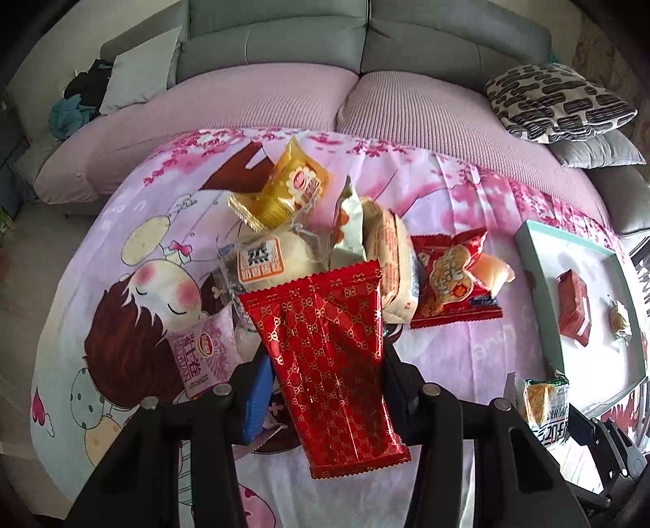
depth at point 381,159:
290 mm
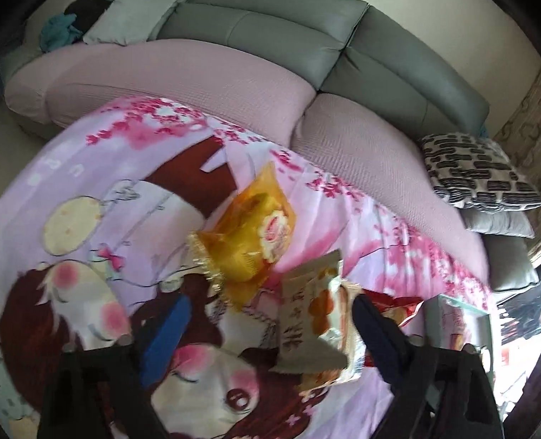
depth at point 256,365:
139 mm
